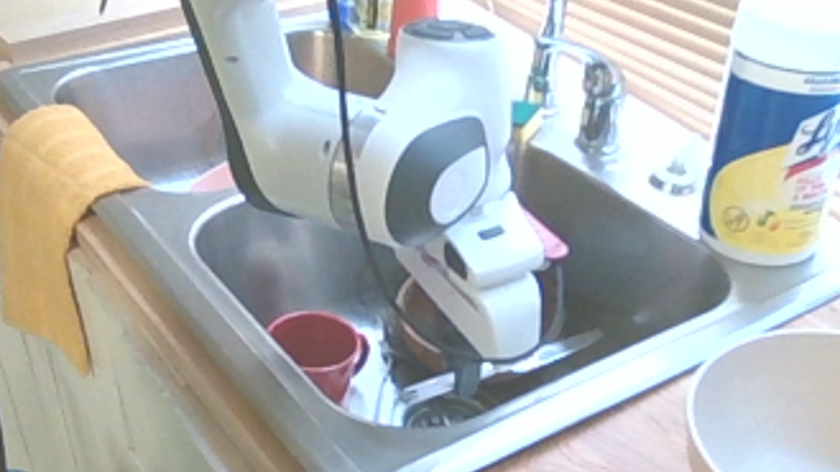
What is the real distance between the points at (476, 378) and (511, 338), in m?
0.14
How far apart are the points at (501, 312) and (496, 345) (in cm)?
2.8
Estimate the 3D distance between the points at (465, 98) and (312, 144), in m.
0.11
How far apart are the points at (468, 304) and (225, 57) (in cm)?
27.8
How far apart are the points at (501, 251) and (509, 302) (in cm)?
3.9
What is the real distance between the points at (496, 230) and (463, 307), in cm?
7.8
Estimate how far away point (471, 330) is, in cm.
81.2
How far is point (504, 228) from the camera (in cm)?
76.7
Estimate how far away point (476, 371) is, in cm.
89.6
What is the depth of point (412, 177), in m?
0.65
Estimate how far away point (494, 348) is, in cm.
77.2
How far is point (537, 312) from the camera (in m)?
0.77
